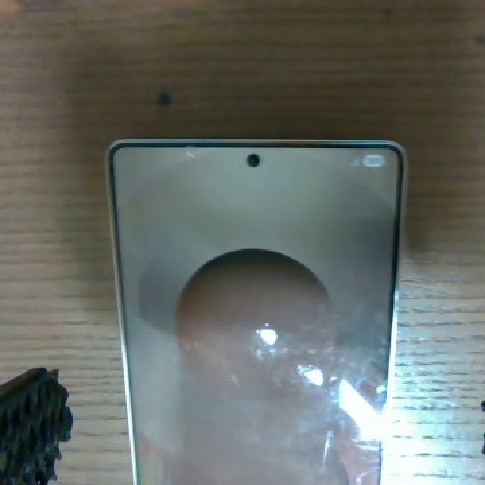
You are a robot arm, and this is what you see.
Question: What horizontal-and-vertical displacement aligns the gripper with the phone at column 256, row 221?
Answer: It needs 1 centimeter left and 3 centimeters up.

